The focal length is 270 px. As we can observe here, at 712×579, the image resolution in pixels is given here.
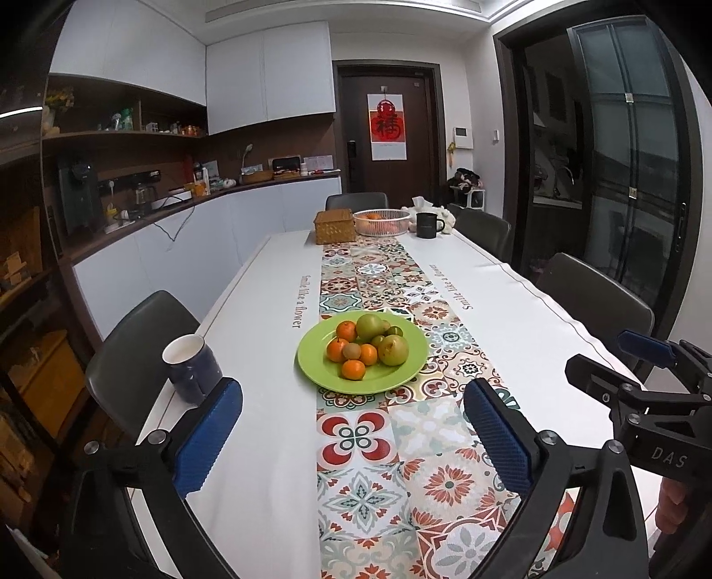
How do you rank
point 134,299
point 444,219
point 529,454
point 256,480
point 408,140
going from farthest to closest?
point 408,140, point 444,219, point 134,299, point 256,480, point 529,454

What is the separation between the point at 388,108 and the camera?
2.058m

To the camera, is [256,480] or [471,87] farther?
[471,87]

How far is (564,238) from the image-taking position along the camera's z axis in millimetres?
1936

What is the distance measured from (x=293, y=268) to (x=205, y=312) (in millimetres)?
926

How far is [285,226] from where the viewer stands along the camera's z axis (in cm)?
207.7

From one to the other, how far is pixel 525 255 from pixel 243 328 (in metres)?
2.200

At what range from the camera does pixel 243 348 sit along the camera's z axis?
19.93 inches

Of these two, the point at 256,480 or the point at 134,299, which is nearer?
the point at 256,480

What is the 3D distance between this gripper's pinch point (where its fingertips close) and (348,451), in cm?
22.8

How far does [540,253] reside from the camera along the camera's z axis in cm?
197.9

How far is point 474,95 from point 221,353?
2.711 meters

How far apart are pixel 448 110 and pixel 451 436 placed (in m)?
2.616

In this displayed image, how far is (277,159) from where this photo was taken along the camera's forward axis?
2.019 m

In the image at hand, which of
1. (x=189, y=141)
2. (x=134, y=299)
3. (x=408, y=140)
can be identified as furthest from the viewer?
(x=408, y=140)

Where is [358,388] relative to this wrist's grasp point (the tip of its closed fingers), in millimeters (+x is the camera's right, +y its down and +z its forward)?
(9, 87, 246)

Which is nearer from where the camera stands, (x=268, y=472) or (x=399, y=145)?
(x=268, y=472)

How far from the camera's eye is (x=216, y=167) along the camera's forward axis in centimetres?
201.0

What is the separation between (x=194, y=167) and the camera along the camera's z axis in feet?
6.325

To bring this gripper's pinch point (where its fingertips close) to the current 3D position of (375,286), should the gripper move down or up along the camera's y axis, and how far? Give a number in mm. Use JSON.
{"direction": "up", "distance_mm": 78}

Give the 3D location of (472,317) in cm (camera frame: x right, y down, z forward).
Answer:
(25.3, 3.0, 54.3)

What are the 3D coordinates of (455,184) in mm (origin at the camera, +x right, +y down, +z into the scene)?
(907, -1047, 2145)

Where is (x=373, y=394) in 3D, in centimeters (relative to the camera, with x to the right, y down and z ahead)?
(3.0, 13.5, 38.8)

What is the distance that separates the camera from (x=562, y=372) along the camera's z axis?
14.42 inches

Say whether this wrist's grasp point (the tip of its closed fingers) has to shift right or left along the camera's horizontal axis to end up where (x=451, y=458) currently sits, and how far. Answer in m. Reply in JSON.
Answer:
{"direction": "right", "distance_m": 0.119}

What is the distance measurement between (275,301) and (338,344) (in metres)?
0.299

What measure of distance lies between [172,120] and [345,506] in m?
2.501
